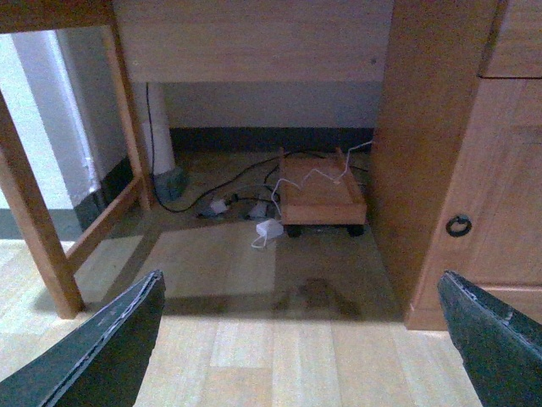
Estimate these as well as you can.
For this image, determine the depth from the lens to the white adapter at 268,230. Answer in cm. 100.4 cm
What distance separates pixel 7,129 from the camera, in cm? 57.5 cm
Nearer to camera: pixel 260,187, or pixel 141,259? Pixel 141,259
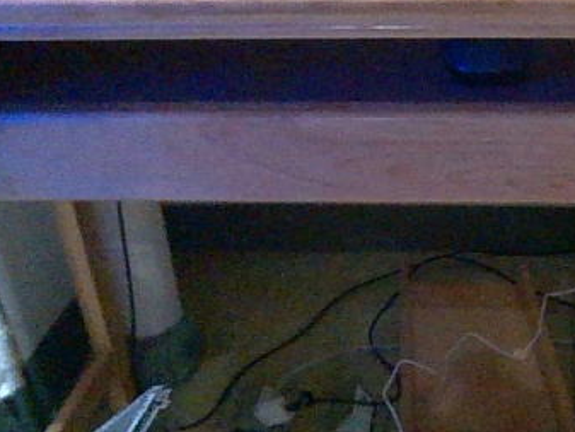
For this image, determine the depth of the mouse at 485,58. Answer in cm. 32.8 cm
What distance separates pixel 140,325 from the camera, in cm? 119.6 cm
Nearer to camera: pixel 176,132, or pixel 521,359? Pixel 176,132
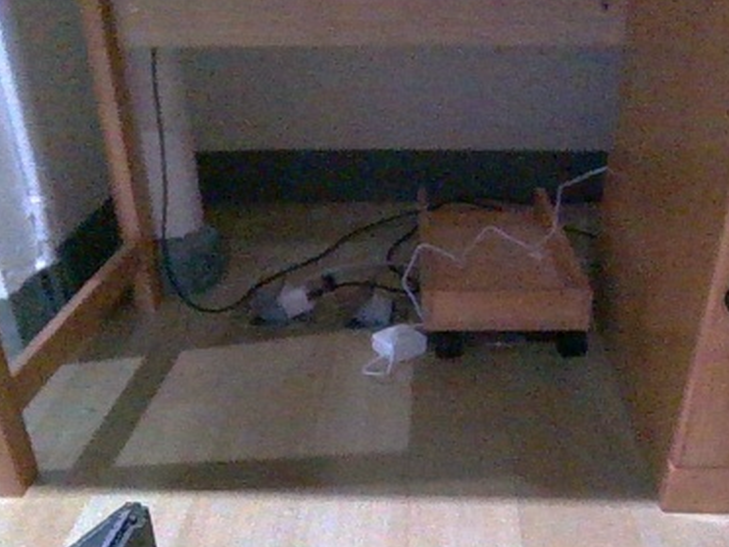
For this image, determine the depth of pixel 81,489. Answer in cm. 90.8 cm
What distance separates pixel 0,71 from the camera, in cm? 107.7 cm
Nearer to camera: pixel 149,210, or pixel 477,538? Pixel 477,538
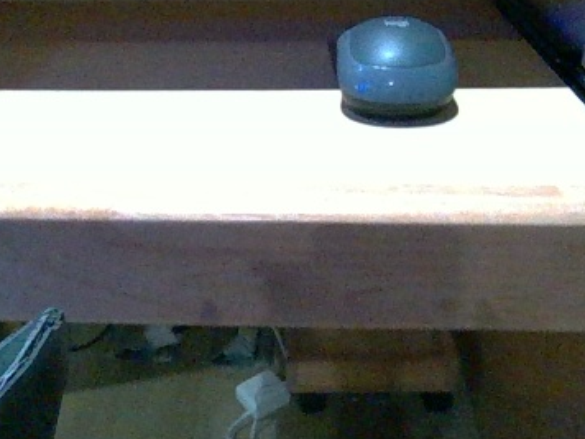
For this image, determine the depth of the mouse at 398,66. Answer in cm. 28.6 cm
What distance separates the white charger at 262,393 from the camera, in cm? 102.5 cm
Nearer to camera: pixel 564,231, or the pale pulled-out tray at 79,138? Pixel 564,231
